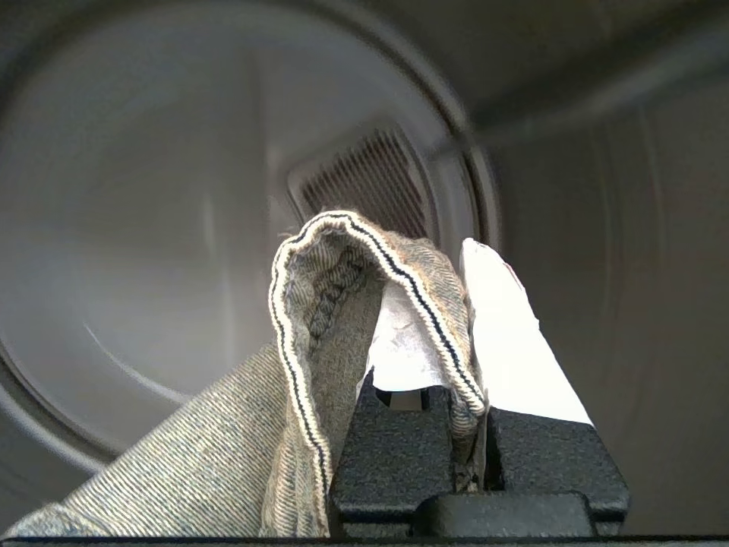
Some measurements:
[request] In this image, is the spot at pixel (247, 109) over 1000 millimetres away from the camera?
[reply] No
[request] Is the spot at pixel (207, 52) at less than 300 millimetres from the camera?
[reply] No
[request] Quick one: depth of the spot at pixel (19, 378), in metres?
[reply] 0.63 metres
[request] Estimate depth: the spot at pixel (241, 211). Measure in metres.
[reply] 0.64 metres
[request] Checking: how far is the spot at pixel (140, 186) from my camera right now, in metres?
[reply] 0.64 metres
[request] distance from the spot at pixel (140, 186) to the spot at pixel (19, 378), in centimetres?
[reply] 27 centimetres
